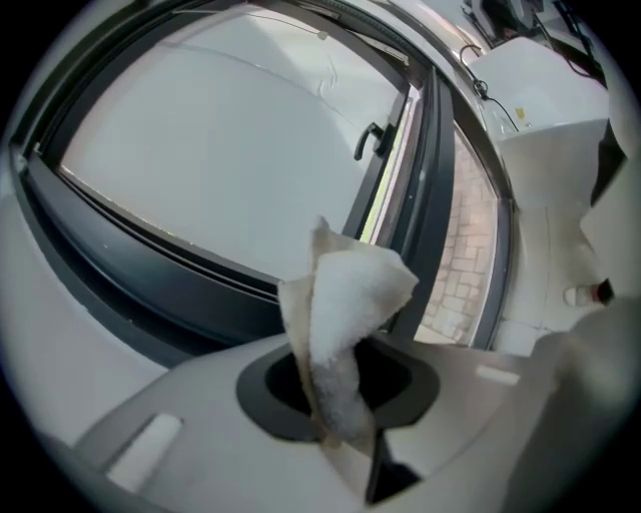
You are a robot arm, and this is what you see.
The camera is separated from pixel <420, 374> by 0.05 m.
Relative to the camera, the cloth near <342, 321> sits at a depth of 0.07 m.
A string stretched from pixel <420, 374> to the cloth near <342, 321> would measure 0.04 m.
Along the camera's viewing axis, pixel <241, 195> is 0.20 m out.
The scene depth at pixel <190, 184> is 0.16 m.
